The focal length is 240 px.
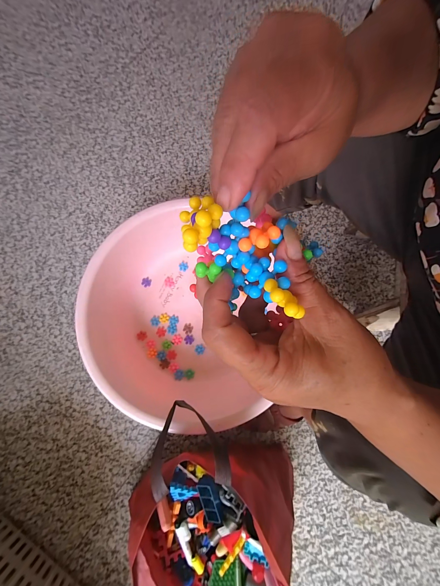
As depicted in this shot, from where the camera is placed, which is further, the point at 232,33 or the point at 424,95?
the point at 232,33

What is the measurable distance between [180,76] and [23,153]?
1.869ft

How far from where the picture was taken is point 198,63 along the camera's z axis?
2.653ft

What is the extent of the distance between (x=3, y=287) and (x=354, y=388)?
0.872 metres

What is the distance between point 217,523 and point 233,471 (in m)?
0.092

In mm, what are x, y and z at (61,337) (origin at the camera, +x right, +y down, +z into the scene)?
(-436, 122, 651)

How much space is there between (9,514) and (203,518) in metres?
0.549

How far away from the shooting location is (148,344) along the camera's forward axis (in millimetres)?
648

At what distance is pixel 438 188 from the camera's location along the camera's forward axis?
227mm

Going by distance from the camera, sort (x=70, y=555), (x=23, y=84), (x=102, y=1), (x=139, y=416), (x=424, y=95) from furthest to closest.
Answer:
(x=102, y=1), (x=23, y=84), (x=70, y=555), (x=139, y=416), (x=424, y=95)

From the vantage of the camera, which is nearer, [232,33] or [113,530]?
[113,530]

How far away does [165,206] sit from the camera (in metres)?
0.537

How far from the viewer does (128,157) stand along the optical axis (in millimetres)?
744

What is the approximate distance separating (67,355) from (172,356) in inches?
11.20

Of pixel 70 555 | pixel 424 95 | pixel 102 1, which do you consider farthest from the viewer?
pixel 102 1

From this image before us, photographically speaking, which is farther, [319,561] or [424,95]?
[319,561]

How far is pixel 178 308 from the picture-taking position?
26.43 inches

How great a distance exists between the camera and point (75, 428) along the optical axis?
62.1cm

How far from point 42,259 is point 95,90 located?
1.939 ft

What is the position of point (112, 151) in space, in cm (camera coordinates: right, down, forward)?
(-33.8, -44.6, 74.6)

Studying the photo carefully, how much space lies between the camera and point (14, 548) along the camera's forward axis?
52.8cm

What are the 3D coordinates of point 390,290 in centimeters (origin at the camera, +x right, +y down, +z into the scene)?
(51.0, -0.8, 71.0)

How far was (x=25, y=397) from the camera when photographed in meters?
0.627
